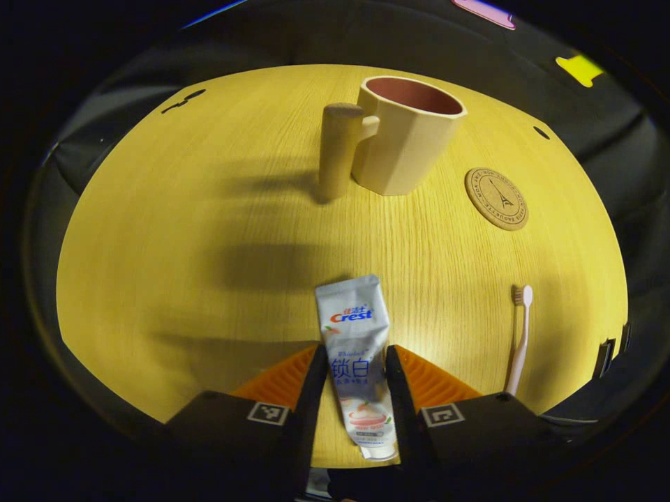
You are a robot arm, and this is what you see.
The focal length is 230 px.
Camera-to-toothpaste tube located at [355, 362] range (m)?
Seen from the camera, the toothpaste tube located at [355, 362] lies at a depth of 0.115 m.
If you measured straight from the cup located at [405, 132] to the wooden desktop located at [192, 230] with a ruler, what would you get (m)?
The estimated distance from the wooden desktop located at [192, 230] to the cup located at [405, 132] is 0.191 m.
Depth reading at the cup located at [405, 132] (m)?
From where the picture was taken, the cup located at [405, 132] is about 0.119 m away.
